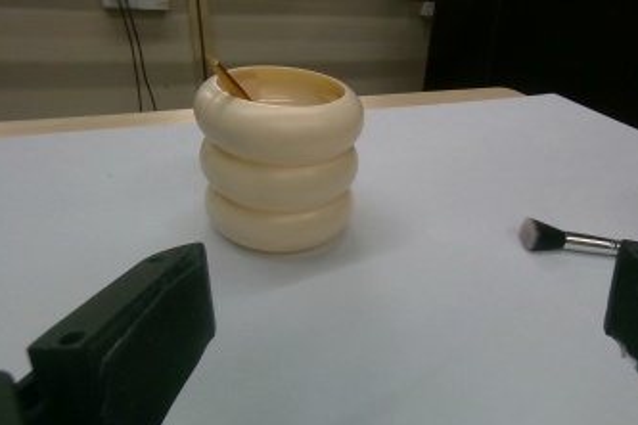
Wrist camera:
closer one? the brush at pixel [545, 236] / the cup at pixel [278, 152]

the cup

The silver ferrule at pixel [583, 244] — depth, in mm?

317 millimeters

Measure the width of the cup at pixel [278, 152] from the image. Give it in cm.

9.5 centimeters

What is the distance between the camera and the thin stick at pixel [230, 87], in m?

0.224 meters

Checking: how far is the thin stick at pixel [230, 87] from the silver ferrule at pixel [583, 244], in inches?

10.7 inches

